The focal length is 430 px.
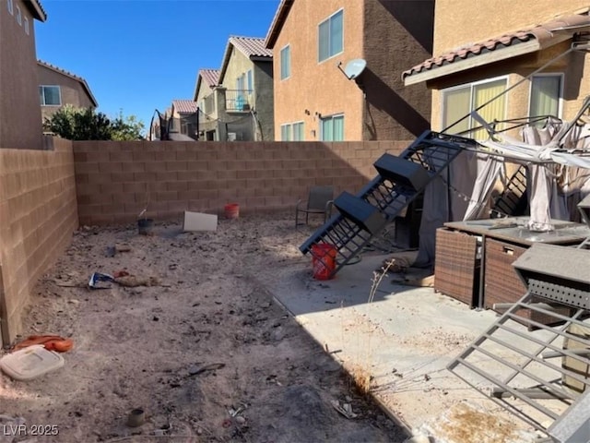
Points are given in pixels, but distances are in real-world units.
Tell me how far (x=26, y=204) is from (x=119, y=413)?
9.39 feet

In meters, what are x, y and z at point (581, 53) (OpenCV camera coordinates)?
(4.10, -2.40, 6.15)

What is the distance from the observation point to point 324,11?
13.1m

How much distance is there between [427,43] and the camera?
1180cm

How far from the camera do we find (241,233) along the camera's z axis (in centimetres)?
831

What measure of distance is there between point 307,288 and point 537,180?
311 cm

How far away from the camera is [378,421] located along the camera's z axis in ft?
9.23

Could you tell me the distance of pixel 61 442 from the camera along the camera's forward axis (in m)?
2.52

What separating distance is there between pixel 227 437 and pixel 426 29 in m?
11.9

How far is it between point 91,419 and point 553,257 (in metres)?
3.02

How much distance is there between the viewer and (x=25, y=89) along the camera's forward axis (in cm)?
1112

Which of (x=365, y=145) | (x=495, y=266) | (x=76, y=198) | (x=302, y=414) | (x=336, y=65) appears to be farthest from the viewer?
(x=336, y=65)

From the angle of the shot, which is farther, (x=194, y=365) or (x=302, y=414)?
(x=194, y=365)

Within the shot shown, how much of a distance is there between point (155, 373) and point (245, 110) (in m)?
19.1

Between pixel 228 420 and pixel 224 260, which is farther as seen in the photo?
pixel 224 260

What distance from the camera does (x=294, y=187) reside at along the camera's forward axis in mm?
10023

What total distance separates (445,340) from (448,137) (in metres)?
3.49

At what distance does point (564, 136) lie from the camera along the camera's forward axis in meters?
5.25

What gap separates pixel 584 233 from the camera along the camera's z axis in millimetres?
4578

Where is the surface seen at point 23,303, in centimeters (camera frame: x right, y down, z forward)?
(-263, 79, 416)

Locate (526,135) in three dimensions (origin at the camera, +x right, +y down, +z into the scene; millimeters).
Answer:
(3072, -1142, 5691)

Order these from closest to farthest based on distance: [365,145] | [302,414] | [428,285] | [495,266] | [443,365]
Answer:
[302,414] → [443,365] → [495,266] → [428,285] → [365,145]
